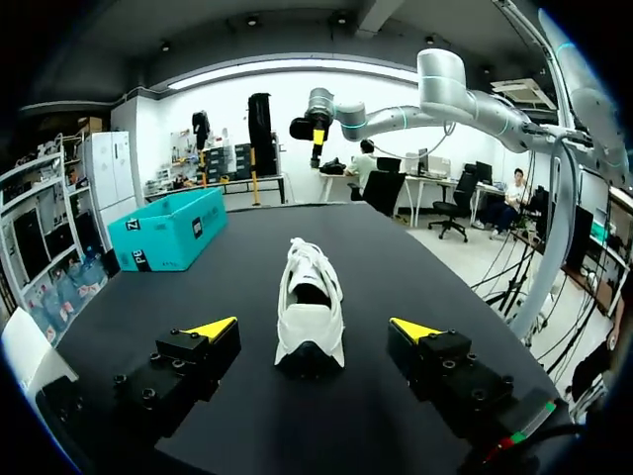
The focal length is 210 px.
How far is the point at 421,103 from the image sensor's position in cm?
35.7

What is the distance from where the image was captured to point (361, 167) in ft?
7.590

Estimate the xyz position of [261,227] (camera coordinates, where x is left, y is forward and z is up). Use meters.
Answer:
(0.200, 0.775, 0.060)

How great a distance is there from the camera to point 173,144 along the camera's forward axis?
271.0 centimetres

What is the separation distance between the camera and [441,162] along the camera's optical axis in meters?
3.178

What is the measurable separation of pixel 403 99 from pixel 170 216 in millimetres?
3808

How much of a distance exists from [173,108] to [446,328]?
4268 mm

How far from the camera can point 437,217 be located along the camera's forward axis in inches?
132.86

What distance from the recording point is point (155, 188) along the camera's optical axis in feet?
8.594

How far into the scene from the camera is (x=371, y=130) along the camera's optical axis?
0.661 metres

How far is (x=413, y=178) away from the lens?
273.5cm

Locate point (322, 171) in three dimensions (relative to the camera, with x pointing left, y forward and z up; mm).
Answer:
(-121, 2843, 1009)

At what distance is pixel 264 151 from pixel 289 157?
75.2 cm

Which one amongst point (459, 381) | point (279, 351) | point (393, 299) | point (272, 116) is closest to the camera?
point (459, 381)

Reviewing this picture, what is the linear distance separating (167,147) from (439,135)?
16.083 feet

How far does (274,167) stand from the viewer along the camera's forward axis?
8.530 feet

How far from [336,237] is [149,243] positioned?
56.4cm

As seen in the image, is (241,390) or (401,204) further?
(401,204)

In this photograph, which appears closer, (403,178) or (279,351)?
(279,351)

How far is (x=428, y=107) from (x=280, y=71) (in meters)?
3.280

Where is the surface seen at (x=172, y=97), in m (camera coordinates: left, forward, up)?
(2.511, 2.366, 2.576)

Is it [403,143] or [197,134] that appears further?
[403,143]

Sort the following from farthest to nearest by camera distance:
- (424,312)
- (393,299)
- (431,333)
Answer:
(393,299)
(424,312)
(431,333)
